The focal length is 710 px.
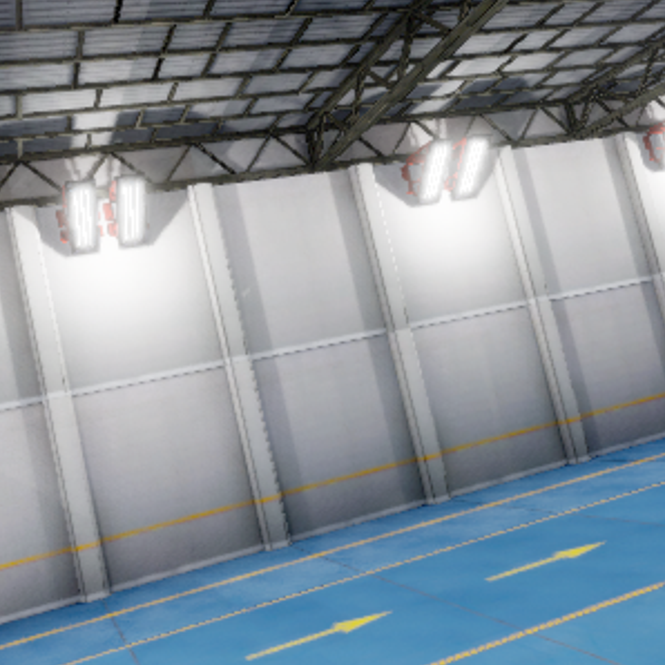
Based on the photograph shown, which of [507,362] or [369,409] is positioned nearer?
[369,409]

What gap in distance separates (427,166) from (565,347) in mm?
5836

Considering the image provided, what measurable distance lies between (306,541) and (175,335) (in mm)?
5168

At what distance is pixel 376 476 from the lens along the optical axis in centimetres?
1635

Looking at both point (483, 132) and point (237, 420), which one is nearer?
point (237, 420)

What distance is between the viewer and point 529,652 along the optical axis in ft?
25.7

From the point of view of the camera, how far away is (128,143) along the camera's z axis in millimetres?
15119

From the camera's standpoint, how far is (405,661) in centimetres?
806

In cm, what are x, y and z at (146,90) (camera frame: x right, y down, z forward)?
(-354, -449, 1298)

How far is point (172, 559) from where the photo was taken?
14173 millimetres

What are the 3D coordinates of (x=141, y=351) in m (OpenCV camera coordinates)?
(-4.09, 0.42, 14.56)

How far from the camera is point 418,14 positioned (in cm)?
1267

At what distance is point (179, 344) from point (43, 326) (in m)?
2.87

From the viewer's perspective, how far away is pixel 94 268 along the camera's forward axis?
1440 cm

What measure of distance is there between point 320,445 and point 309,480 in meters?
0.82

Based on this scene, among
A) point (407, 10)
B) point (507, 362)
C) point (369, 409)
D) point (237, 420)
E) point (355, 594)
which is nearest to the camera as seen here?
point (355, 594)

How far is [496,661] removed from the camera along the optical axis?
25.3 ft

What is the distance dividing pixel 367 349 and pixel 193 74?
7191mm

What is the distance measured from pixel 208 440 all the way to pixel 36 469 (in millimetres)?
3570

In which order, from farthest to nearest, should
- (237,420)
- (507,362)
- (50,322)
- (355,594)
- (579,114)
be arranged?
(579,114) → (507,362) → (237,420) → (50,322) → (355,594)

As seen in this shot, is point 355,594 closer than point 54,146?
Yes

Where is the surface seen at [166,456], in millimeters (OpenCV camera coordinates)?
(-3531, 2597, 14434)

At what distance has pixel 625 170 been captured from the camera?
2069 centimetres
